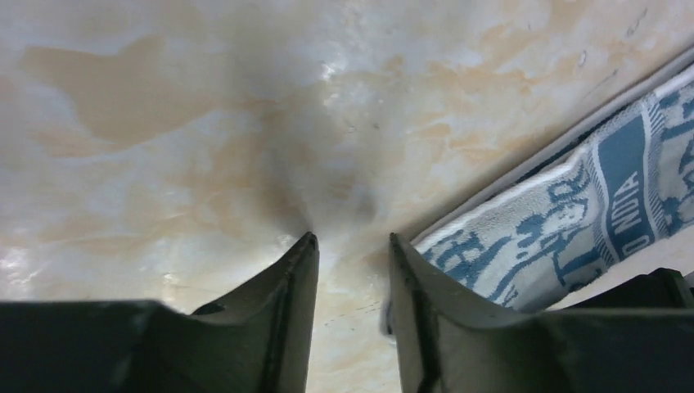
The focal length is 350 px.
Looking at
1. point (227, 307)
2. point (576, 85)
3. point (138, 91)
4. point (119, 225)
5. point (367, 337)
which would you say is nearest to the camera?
point (227, 307)

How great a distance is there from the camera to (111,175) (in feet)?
0.35

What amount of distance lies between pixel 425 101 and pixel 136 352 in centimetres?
12.0

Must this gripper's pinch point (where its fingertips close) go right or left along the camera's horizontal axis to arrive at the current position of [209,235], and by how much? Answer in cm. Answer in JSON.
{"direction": "left", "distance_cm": 5.4}

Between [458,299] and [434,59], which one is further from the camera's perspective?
[434,59]

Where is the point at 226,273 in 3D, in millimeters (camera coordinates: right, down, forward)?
(-53, 32, 147)

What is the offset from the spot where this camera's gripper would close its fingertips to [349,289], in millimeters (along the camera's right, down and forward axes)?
(-2, 29, 35)

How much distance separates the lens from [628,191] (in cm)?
19.3

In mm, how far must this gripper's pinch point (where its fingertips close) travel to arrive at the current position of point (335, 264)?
25

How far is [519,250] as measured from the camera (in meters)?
0.19

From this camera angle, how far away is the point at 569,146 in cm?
16.9

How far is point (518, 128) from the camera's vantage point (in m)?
0.16

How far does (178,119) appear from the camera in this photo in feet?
0.34

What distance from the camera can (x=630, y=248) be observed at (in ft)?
0.72

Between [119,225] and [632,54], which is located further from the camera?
[632,54]

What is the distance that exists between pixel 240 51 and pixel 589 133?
0.530ft

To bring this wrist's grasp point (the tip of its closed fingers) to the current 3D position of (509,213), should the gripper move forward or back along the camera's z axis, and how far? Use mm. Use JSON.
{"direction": "forward", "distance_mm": 23}

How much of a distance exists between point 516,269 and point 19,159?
21.9 centimetres

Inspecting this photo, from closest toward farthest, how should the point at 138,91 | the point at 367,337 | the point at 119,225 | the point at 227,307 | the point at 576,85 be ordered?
the point at 227,307, the point at 138,91, the point at 119,225, the point at 576,85, the point at 367,337

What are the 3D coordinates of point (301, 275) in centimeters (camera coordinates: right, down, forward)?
(-1.5, 2.3, 10.2)

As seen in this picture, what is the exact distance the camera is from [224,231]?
0.438 ft

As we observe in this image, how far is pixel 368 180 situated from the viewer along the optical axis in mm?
143

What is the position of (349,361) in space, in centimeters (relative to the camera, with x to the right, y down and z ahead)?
(-0.2, 11.0, 23.5)

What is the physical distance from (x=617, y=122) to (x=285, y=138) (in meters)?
0.15

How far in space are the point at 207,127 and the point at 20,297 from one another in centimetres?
9.0

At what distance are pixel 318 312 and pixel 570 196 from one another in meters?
0.14

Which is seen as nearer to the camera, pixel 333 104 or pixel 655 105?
pixel 333 104
